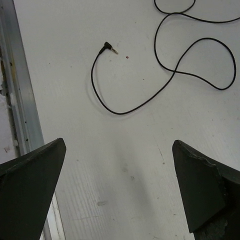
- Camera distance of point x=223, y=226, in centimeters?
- Its depth is about 7.3 cm.
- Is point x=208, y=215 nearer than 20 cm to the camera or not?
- Yes
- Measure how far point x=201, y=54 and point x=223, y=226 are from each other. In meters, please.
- I'd say 0.300 m.
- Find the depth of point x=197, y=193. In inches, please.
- 3.9 in.
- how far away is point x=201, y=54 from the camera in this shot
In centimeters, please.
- I'd estimate 31.6 cm.
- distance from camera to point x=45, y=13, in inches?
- Approximately 14.3 in.
